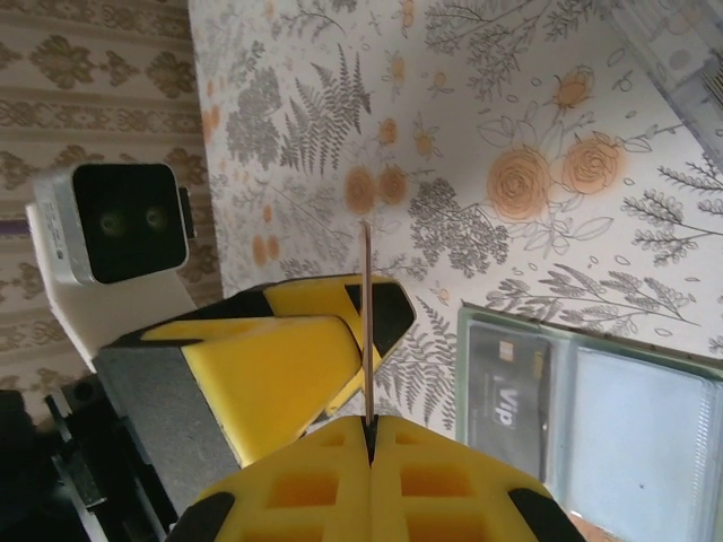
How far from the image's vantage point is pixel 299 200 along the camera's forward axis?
443 mm

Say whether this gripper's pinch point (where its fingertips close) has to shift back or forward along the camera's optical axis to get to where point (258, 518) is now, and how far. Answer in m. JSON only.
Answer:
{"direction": "back", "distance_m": 0.035}

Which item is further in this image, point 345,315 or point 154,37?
point 154,37

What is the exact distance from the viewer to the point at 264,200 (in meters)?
0.50

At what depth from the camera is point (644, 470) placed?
0.21 m

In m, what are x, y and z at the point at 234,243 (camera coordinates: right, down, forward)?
(-0.176, -0.037, 0.595)

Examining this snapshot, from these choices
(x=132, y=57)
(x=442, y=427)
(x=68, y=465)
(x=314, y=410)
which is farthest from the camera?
(x=132, y=57)

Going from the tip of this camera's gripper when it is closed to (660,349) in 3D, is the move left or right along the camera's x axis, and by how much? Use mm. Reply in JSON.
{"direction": "right", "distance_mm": 136}

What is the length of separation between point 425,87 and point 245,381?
9.74 inches

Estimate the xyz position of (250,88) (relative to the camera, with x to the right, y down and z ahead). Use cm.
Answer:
(-12.9, -20.6, 49.6)

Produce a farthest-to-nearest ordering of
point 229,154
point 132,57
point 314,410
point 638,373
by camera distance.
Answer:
point 132,57, point 229,154, point 638,373, point 314,410

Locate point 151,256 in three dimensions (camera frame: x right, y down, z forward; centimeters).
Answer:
(-8.0, -0.5, 16.6)

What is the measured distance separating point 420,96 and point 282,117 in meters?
0.20

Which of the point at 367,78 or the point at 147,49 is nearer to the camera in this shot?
the point at 367,78

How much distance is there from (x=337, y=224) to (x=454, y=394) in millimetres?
179

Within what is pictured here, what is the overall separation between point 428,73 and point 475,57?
0.124 feet

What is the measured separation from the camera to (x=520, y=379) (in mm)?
254

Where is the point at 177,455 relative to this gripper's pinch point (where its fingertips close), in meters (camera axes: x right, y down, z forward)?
(-0.050, 0.013, 0.022)

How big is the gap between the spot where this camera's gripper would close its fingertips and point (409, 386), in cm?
26.4

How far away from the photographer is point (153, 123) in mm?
651

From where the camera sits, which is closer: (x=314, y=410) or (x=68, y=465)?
(x=314, y=410)

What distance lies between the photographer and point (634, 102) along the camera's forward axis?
0.20m

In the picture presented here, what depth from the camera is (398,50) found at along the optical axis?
30.6 cm

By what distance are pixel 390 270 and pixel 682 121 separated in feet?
0.69

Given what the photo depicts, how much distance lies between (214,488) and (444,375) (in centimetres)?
26.6

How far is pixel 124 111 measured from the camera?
62.8cm

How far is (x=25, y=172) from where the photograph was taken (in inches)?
22.04
